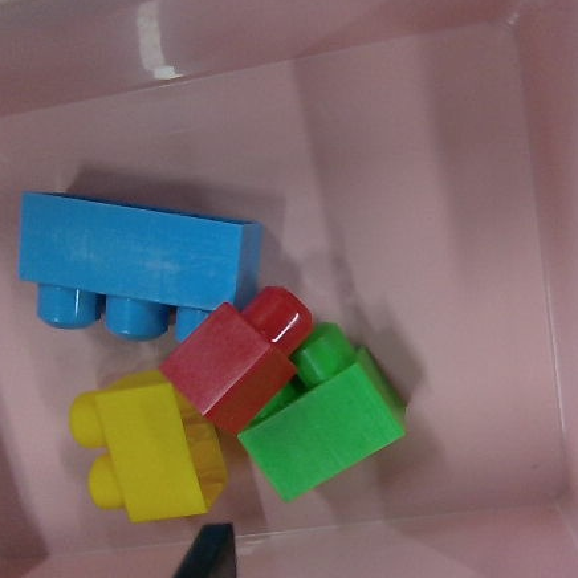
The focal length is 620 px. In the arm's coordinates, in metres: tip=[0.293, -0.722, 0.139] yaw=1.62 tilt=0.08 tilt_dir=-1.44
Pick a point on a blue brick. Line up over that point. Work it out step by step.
Blue brick: at (146, 260)
Where the gripper would land: (423, 400)
Error right in the image ≈ -0.113 m
Error up in the image ≈ 0.071 m
Image right, in the arm's axes = (cos(yaw), sin(yaw)) = (cos(1.62), sin(1.62)) = (-0.049, 0.999)
Image up, in the arm's axes = (-sin(yaw), cos(yaw)) = (-0.999, -0.049)
Move = error right · image right + error up · image up = -0.113 · (-0.049, 0.999) + 0.071 · (-0.999, -0.049) = (-0.065, -0.116) m
Target = tip + move = (0.293, -0.722) + (-0.065, -0.116) = (0.228, -0.838) m
Distance to move = √((-0.065)² + (-0.116)²) = 0.133 m
Lined up to begin with (within 0.02 m)? 0.133 ≥ 0.02, so no
